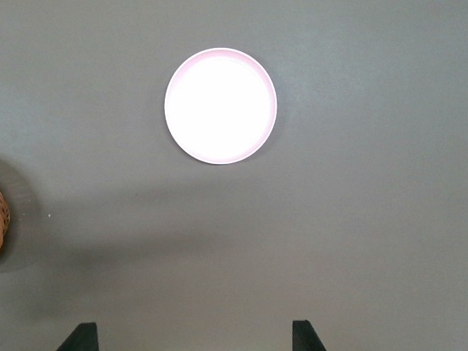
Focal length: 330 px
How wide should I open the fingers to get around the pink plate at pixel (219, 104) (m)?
0.195 m wide.

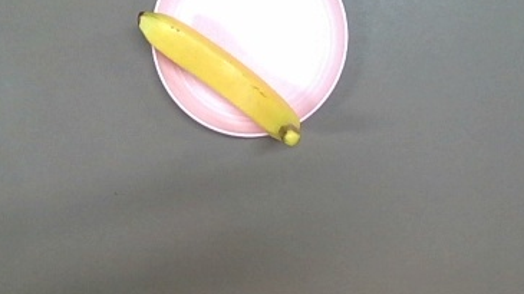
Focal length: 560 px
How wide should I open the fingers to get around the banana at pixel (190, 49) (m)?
0.035 m wide.

